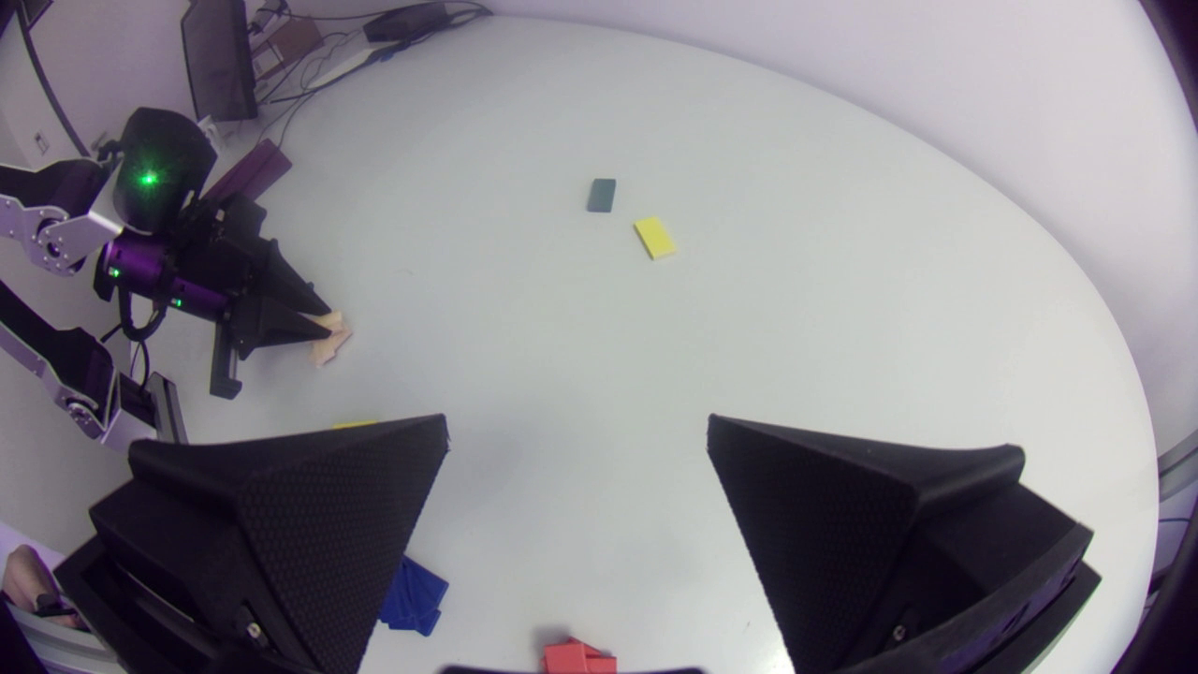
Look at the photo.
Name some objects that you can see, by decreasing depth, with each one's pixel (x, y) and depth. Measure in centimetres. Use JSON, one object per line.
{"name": "black power adapter", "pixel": [414, 21], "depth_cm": 74.3}
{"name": "dark green block", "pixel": [601, 197], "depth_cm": 38.3}
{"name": "yellow block", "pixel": [657, 241], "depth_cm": 34.6}
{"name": "red block", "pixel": [566, 658], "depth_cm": 17.9}

